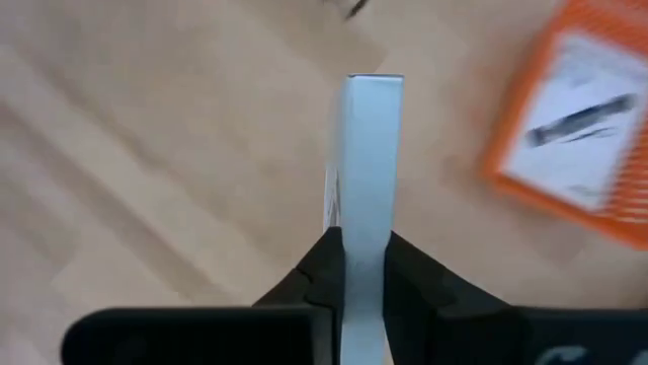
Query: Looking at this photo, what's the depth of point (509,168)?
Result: approx. 9.0 in
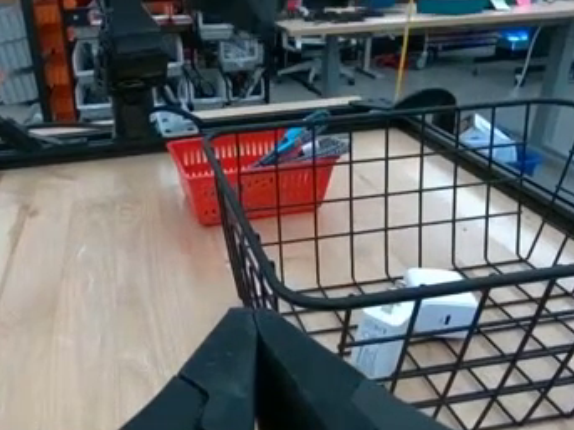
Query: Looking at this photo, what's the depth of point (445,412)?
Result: approx. 12.6 in
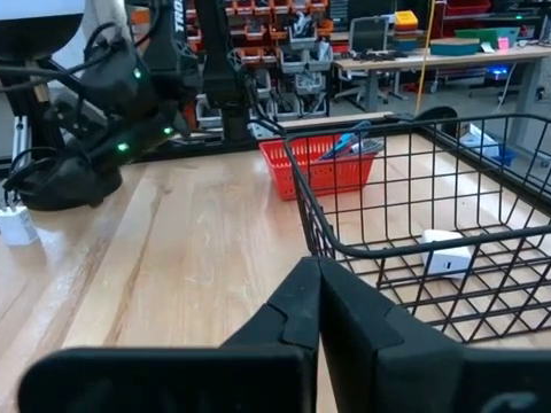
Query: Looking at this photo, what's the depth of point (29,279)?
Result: approx. 15.9 in
